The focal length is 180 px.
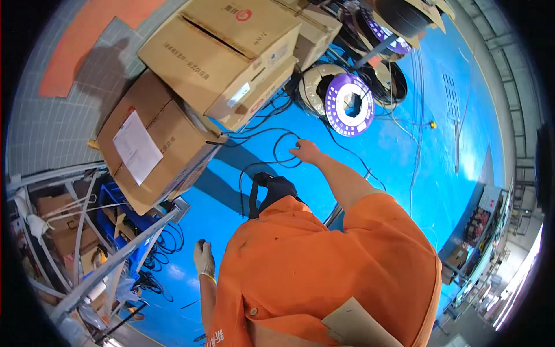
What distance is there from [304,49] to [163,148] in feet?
3.00

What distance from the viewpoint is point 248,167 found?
1.23 meters

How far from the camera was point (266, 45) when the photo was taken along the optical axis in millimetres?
526

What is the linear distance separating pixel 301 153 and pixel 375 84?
1.14m

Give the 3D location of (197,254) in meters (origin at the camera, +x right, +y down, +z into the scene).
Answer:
(-0.266, 0.282, 0.499)

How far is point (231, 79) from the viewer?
21.56 inches

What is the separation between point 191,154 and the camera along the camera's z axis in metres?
0.66

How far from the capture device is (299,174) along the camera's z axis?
1.29 metres

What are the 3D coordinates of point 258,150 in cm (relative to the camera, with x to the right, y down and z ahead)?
(-12.8, -12.9, 122.4)

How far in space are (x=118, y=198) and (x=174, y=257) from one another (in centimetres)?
77.3

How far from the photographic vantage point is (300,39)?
2.632 feet

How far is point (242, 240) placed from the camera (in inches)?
13.65

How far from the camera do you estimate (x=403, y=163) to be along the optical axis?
1.35 meters

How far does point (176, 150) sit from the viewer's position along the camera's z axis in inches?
25.70

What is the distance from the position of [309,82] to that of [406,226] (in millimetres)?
1166

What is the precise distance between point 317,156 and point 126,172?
84.2cm

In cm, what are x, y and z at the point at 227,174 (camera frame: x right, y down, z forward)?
(-35.6, 3.3, 123.3)

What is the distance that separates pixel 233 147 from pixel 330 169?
87.9 centimetres
